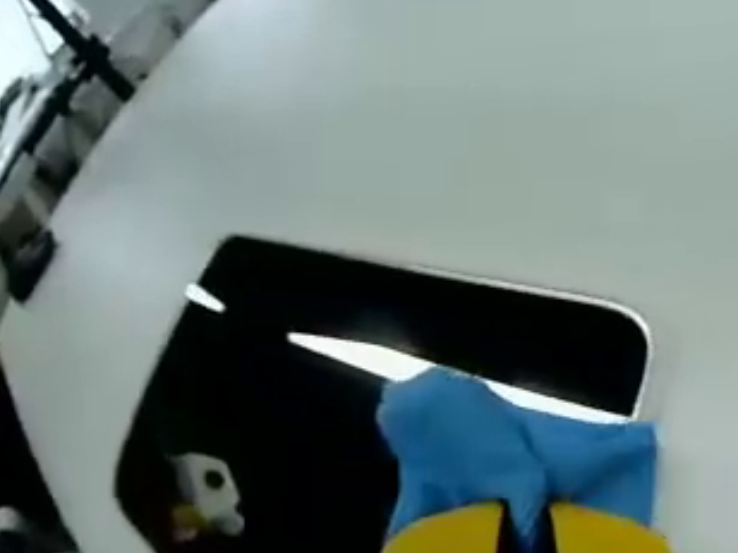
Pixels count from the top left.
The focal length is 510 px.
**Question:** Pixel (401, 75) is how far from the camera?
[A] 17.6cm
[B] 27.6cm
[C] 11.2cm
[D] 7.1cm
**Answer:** [B]

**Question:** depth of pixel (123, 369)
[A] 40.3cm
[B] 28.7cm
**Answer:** [B]

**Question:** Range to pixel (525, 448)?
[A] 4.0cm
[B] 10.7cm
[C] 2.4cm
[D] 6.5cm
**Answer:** [B]

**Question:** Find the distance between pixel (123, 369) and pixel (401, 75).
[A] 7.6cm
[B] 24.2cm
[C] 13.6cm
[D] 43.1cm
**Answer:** [B]

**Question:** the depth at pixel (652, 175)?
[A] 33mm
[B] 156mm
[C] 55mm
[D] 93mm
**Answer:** [B]

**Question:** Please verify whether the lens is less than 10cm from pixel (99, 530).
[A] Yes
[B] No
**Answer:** [B]

